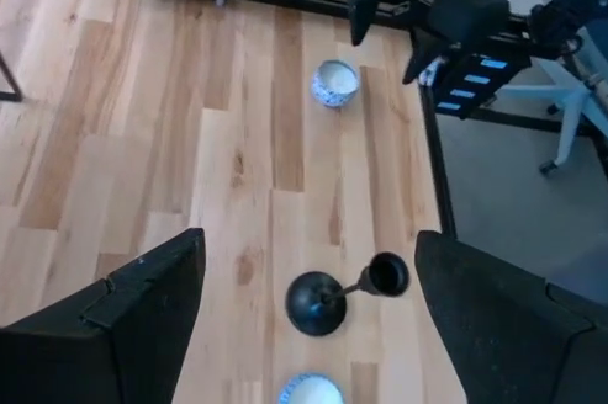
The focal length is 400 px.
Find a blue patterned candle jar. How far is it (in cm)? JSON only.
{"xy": [336, 78], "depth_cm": 54.2}
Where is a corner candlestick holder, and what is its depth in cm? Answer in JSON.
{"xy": [316, 303], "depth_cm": 42.0}
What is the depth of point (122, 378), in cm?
6.2
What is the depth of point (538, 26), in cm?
69.5
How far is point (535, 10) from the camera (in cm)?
71.0
